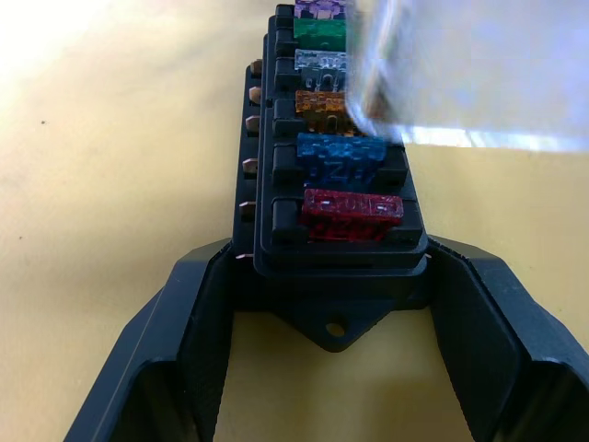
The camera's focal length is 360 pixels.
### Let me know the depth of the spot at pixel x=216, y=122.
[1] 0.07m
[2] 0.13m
2

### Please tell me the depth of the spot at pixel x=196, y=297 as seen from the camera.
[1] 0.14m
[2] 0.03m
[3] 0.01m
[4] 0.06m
4

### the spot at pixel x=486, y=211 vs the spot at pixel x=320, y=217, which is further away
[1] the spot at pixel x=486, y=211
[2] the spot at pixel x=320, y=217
1

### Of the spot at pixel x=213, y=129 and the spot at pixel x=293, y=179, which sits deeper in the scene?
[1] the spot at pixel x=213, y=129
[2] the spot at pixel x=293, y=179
1

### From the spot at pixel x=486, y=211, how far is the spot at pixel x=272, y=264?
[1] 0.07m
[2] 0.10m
1

